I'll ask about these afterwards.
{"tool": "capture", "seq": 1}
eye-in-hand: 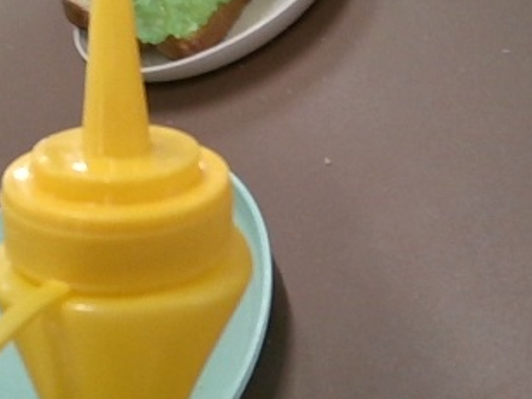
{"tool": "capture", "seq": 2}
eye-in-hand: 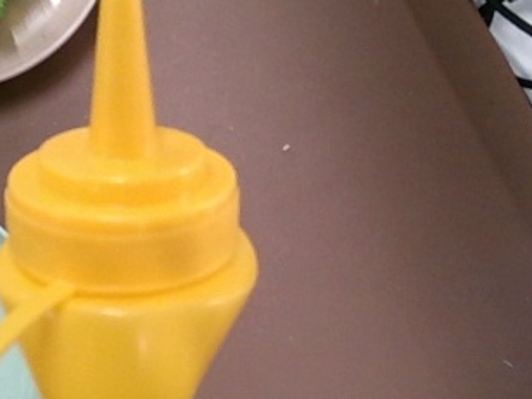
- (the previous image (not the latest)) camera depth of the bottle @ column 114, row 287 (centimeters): 9.7
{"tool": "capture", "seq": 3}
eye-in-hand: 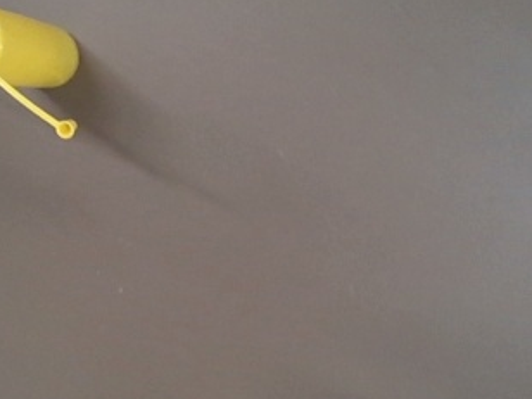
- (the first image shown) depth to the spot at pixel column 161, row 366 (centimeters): 10.2
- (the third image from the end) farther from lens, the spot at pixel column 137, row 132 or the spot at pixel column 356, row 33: spot at pixel column 356, row 33
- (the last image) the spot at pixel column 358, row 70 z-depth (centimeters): 48.7
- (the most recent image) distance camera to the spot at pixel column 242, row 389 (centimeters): 53.0
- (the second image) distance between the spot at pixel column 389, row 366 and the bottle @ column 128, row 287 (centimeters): 31.2
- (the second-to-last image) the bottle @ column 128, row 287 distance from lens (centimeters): 10.4
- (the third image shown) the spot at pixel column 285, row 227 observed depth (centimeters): 50.7
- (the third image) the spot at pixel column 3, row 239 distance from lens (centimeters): 51.9
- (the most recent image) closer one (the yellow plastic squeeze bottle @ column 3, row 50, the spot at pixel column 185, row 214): yellow plastic squeeze bottle @ column 3, row 50
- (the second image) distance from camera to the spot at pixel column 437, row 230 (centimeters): 41.3
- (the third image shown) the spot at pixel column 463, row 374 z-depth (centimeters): 52.1
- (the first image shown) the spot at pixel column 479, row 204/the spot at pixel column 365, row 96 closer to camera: spot at pixel column 479, row 204
